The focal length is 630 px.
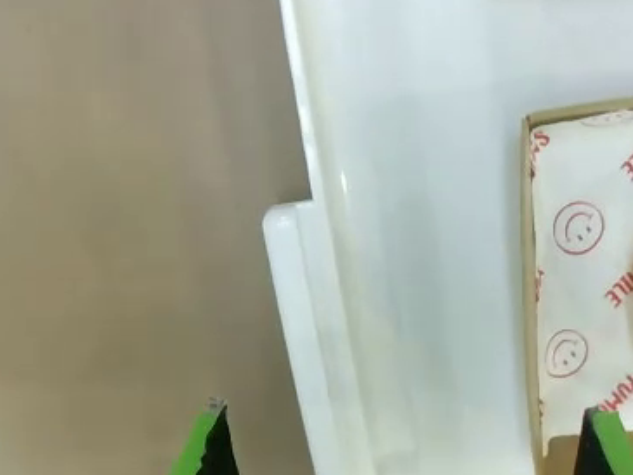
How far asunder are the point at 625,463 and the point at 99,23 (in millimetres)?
199

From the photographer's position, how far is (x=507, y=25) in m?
0.178

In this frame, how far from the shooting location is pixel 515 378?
0.203 meters

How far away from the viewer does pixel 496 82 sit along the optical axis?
18.3cm

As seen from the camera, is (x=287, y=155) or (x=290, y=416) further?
(x=290, y=416)

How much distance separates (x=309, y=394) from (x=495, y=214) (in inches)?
3.19

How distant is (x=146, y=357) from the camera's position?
224mm

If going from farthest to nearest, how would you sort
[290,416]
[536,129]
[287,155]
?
1. [290,416]
2. [287,155]
3. [536,129]

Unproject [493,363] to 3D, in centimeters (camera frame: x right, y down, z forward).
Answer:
(5.9, 4.2, 20.2)

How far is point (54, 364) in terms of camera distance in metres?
0.228

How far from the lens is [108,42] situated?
0.651ft

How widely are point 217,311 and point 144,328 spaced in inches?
1.14

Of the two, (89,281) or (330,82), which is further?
(89,281)

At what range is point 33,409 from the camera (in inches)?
9.24

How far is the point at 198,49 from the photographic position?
0.197m

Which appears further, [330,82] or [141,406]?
[141,406]

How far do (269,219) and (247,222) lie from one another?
0.097 feet

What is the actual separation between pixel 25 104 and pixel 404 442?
180 mm

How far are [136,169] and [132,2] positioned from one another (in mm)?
56

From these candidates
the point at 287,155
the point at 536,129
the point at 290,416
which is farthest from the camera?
the point at 290,416

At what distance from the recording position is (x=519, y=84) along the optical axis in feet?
0.599

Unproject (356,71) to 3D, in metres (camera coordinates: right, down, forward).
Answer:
(0.011, -0.050, 0.184)

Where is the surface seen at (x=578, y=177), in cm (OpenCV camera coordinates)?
(8.2, -1.9, 18.5)
